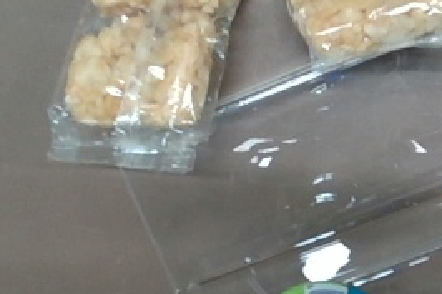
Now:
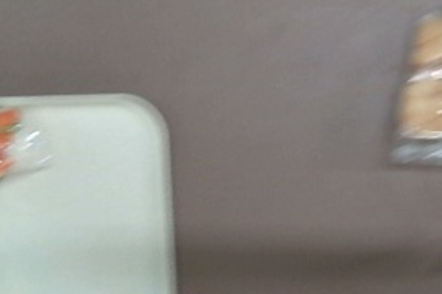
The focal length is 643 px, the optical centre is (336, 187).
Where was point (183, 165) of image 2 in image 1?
out of view
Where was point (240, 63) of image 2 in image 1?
out of view
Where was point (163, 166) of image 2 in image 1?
out of view
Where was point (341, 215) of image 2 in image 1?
[16, 234]
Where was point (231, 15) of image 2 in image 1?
out of view
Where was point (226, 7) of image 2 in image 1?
out of view
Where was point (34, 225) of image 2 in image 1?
out of view
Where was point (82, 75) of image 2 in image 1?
out of view
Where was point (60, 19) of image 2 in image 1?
out of view
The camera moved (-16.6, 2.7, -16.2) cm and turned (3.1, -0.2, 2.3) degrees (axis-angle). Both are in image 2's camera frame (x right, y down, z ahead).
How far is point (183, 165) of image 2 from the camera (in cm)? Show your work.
In image 1: out of view, so can't triangulate
Depth ≈ 48.6 cm
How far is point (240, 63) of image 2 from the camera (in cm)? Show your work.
In image 1: out of view, so can't triangulate
Depth ≈ 47.7 cm
